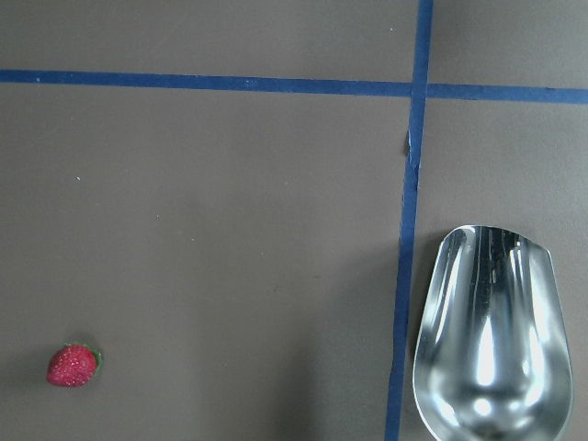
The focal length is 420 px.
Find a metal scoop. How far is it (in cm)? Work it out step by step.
Position in the image: (492, 371)
Endpoints: (420, 333), (564, 333)
Apparent size = 564 − 420 = 144 px
Actual size ≈ 9.3 cm
Distance = focal length × actual size ÷ apparent size = 420 × 9.3 ÷ 144 = 27.1 cm
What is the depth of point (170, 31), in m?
0.315
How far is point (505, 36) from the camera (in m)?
0.292
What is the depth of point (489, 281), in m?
0.288
